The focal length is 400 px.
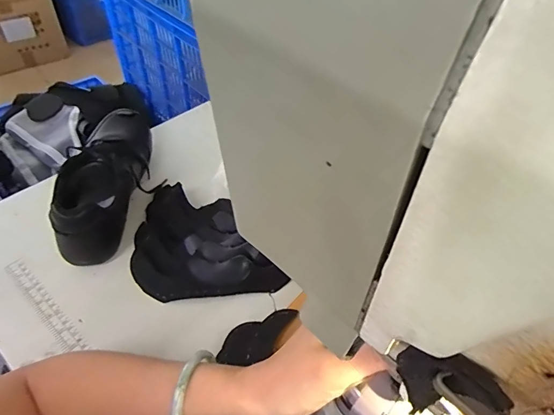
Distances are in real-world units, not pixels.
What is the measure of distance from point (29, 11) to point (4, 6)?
0.122 meters

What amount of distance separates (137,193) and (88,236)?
0.112 metres

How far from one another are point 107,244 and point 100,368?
212 mm

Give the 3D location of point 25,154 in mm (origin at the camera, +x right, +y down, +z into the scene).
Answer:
(-698, -147, 1106)

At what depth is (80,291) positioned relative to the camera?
0.489m

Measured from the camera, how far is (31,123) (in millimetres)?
1165

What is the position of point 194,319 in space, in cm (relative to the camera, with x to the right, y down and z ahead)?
(-9.8, 13.3, 47.4)

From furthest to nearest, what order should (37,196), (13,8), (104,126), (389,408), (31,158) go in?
(13,8) > (31,158) > (104,126) > (37,196) > (389,408)

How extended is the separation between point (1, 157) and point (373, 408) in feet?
3.297

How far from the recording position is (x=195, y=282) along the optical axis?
1.616ft

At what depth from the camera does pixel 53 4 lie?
7.811 feet

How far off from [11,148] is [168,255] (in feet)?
3.226

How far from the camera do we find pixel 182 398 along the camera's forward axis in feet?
0.942

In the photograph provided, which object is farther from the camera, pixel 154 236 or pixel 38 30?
pixel 38 30

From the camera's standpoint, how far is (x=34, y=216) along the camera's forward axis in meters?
0.550

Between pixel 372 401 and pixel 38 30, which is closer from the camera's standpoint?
pixel 372 401

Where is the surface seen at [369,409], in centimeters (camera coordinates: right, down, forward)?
(5.5, 12.0, 23.7)

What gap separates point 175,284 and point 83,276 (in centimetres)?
11.8

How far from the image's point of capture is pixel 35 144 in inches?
45.19

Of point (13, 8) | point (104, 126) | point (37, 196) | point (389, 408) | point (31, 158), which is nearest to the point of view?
point (389, 408)

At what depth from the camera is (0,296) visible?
0.479 meters

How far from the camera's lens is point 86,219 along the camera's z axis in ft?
1.522

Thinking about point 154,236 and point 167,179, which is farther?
point 167,179
